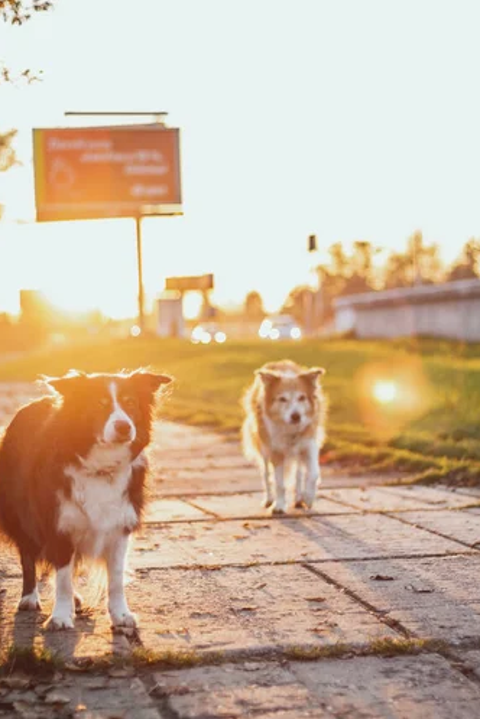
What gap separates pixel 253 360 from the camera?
98.9 ft

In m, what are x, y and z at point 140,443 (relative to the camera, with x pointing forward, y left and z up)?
(5.19, 0.47, -0.40)

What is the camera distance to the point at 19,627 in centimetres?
497

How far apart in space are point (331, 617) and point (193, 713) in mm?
1446

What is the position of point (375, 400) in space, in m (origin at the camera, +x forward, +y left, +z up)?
(18.10, -2.23, -0.68)

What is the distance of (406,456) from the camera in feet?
39.4

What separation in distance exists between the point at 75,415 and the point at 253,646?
4.40 ft

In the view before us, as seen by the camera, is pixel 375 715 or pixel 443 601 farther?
pixel 443 601

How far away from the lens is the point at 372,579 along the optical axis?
5883mm

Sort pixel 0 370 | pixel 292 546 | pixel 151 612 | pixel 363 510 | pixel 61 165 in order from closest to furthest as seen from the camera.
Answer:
1. pixel 151 612
2. pixel 292 546
3. pixel 363 510
4. pixel 61 165
5. pixel 0 370

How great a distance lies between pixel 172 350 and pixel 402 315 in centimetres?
949

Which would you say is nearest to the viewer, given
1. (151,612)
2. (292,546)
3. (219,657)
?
(219,657)

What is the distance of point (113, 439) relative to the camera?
16.0 ft

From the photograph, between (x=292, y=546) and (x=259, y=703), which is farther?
(x=292, y=546)

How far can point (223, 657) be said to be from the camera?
4.38 m

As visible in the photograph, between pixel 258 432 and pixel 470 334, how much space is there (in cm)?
1812

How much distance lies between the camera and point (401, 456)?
12053 millimetres

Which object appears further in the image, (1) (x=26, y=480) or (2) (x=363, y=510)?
(2) (x=363, y=510)

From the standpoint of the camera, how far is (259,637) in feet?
15.3

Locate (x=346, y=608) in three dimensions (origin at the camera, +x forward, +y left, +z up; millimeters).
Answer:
(5197, -501, -1176)

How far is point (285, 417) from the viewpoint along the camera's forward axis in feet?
30.6

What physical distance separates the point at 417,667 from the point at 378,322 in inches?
1195

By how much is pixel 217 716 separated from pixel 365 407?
13919mm
